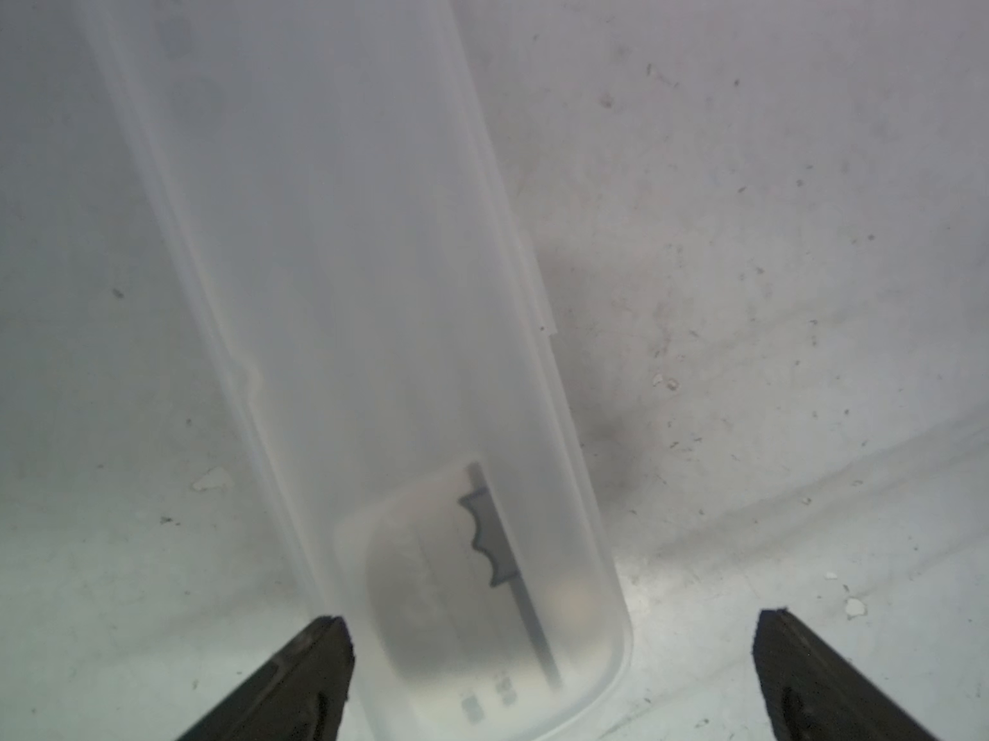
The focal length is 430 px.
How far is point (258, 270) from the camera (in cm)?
10.3
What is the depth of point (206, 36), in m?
0.097
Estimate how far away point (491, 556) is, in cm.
11.9
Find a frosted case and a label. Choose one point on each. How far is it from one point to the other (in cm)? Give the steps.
Frosted case: at (370, 334), depth: about 10.9 cm
Label: at (436, 600), depth: about 11.7 cm
Difference across the image: about 6.8 cm
Depth difference = 11.7 - 10.9 = 0.8 cm
Total distance = sqrt(difference across the image^2 + depth difference^2) = sqrt(6.8^2 + 0.8^2) = 6.8 cm
